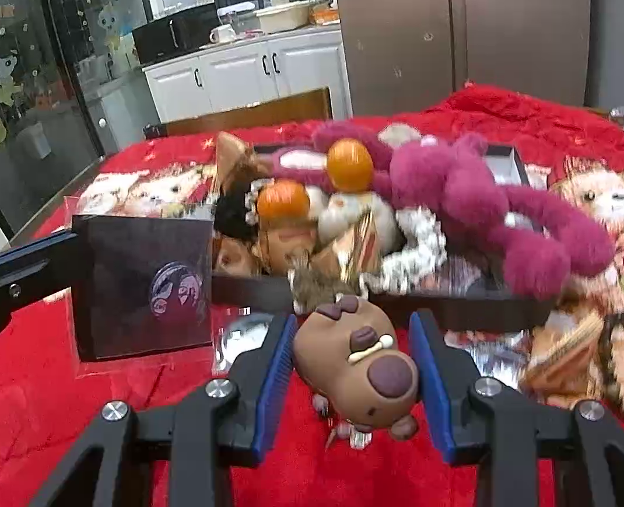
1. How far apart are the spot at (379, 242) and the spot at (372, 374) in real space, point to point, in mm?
167 millimeters
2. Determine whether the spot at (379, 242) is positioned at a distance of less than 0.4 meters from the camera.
yes
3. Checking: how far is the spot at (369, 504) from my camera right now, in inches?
6.2 inches
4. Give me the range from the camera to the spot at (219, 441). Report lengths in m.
0.071 meters
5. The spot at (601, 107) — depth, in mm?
875 millimeters
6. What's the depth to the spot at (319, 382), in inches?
4.1 inches
